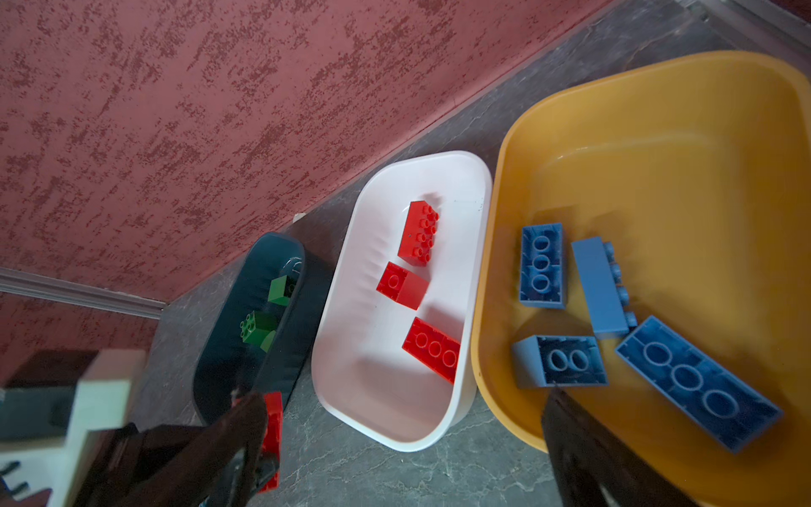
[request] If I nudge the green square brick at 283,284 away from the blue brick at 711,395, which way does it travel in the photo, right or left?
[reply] Left
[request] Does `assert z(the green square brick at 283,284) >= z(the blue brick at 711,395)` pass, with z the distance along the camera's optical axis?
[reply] Yes
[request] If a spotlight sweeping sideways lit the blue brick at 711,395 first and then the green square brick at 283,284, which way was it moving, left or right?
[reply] Left
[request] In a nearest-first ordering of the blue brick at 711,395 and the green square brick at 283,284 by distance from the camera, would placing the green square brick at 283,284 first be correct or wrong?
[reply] Wrong
